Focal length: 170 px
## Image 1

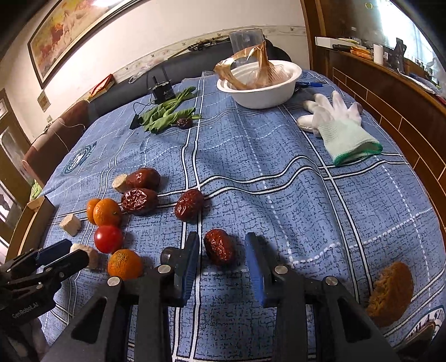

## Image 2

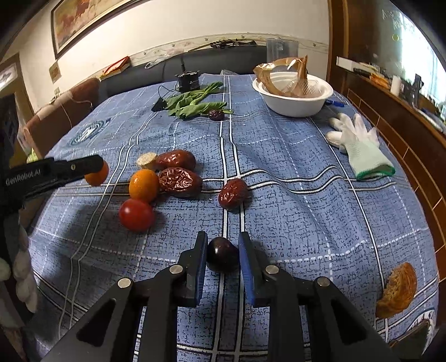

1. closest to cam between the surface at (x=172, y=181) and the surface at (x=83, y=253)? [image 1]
The surface at (x=83, y=253)
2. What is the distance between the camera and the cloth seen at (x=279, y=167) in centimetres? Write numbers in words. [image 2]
Eighteen centimetres
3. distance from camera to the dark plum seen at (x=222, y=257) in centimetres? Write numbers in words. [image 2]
Eleven centimetres
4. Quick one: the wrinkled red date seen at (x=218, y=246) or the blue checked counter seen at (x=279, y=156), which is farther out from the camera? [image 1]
The blue checked counter
